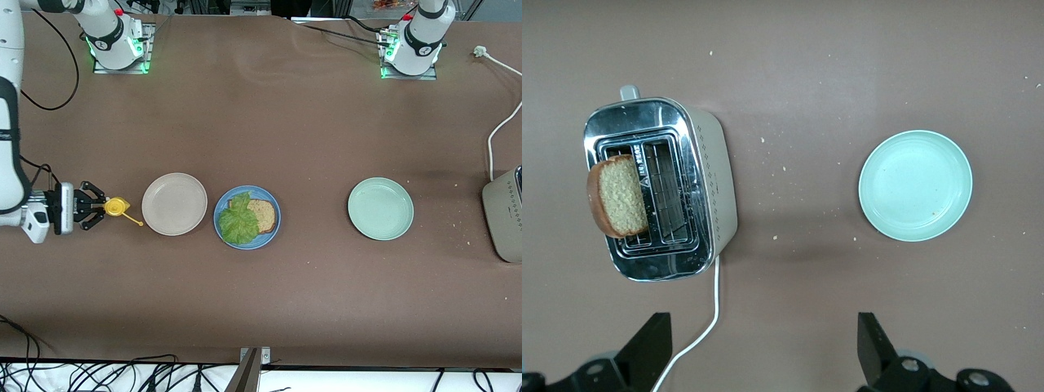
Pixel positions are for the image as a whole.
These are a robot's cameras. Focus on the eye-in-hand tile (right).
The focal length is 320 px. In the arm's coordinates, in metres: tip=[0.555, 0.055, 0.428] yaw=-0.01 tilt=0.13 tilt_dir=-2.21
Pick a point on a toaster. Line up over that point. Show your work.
Toaster: pixel (714, 187)
Where the gripper would land: (797, 188)
Error right in the image ≈ -0.114 m
Error up in the image ≈ 0.025 m
Image right, in the arm's axes = (cos(yaw), sin(yaw)) = (cos(-0.01), sin(-0.01)) = (1.000, -0.010)
Image up, in the arm's axes = (-sin(yaw), cos(yaw)) = (0.010, 1.000)
Move = error right × image right + error up × image up = -0.114 × (1.000, -0.010) + 0.025 × (0.010, 1.000) = (-0.114, 0.026) m
Goal = tip + move = (0.555, 0.055) + (-0.114, 0.026) = (0.441, 0.081) m
Distance to move = √((-0.114)² + 0.026²) = 0.117 m
Lined up before the move (within 0.02 m)? 0.117 ≥ 0.02, so no
